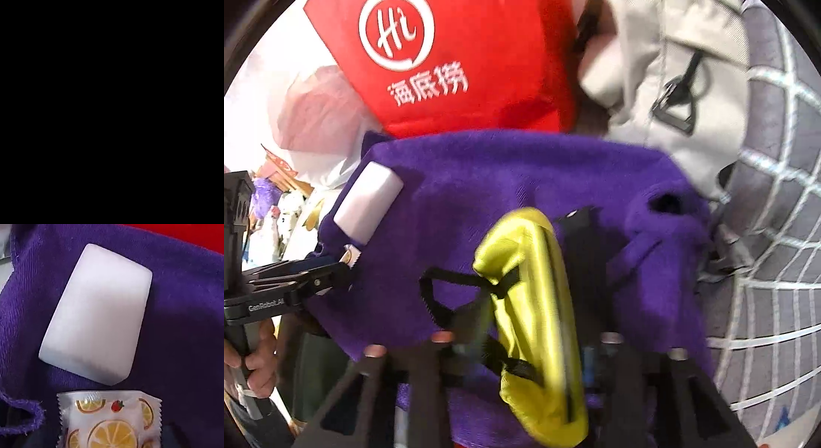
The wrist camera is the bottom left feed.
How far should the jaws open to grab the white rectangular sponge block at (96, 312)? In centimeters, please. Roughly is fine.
Around 5 centimeters.
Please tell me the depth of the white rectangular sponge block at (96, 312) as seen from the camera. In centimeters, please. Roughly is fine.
Around 13 centimeters.
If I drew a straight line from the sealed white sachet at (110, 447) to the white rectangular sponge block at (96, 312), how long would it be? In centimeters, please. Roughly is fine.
Around 8 centimeters.
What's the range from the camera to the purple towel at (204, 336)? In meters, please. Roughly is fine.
Around 0.18 meters.
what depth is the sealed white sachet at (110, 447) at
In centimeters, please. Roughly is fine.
Around 13 centimeters.
